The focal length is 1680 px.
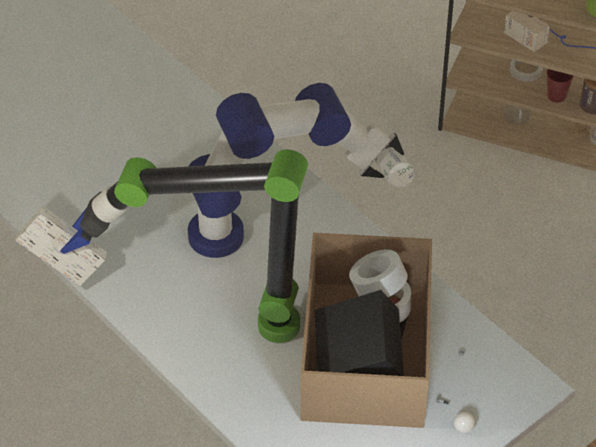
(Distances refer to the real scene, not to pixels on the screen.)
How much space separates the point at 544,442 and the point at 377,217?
3.027 feet

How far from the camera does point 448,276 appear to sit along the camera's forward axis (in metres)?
4.924

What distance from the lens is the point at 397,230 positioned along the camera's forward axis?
5042mm

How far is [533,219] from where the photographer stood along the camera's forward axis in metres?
5.070

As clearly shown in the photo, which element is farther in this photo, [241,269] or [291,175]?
[241,269]

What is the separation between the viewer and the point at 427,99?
5414 millimetres

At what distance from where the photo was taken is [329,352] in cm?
348.4

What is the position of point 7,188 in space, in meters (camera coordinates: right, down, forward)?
(-0.688, -0.084, 3.975)

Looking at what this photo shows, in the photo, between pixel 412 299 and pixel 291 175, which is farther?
pixel 412 299

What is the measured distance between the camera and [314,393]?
136.01 inches

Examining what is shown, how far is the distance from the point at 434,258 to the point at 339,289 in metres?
1.246

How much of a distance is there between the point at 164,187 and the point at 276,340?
0.458 m

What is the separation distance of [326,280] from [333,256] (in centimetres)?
8.5

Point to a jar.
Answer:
[395,167]

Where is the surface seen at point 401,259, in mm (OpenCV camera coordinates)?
(229, 80, 3693)

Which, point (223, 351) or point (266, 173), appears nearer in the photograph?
point (266, 173)

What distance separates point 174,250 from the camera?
3.845m

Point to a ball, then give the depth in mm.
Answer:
[464,422], 3482 mm

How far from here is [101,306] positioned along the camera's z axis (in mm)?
3737
